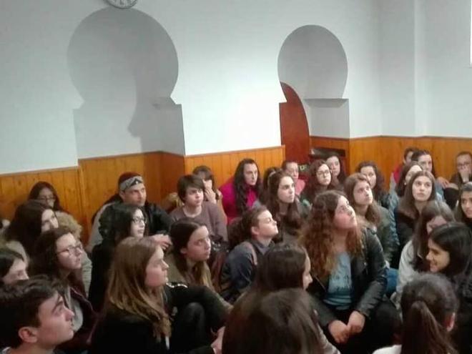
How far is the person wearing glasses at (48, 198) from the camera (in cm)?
466.8
